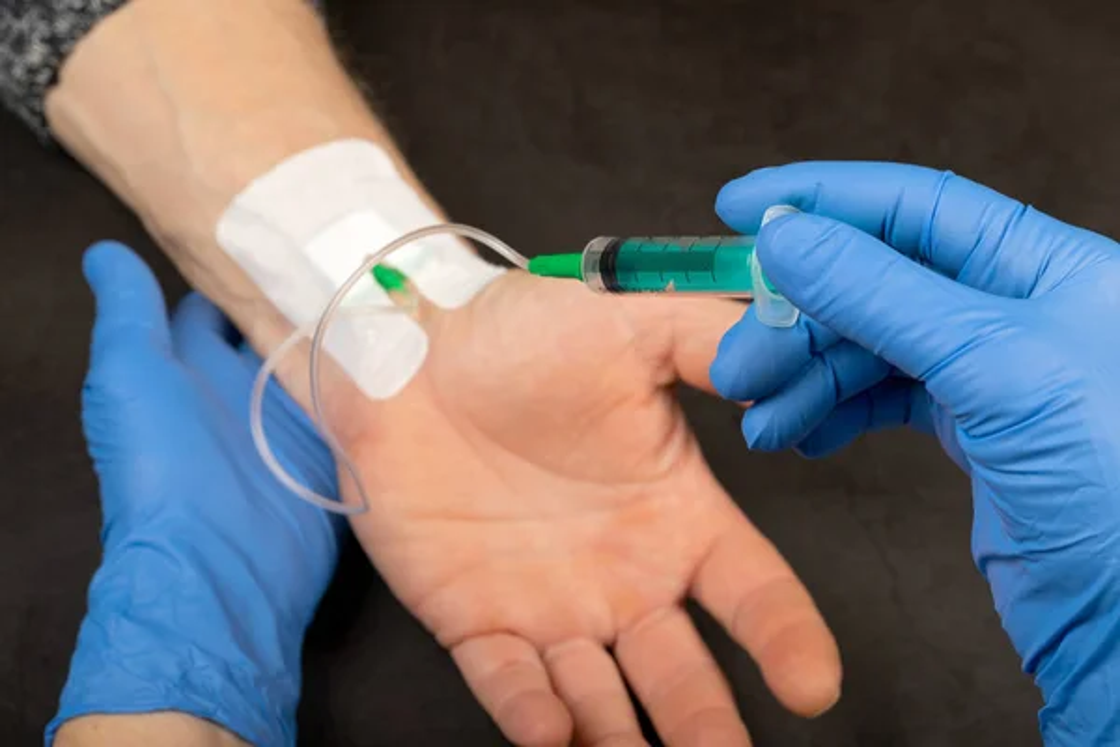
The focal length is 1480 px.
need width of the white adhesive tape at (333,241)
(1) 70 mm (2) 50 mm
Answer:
(2)
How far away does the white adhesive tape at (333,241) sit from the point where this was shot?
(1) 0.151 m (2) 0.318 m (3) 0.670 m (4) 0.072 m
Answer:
(2)
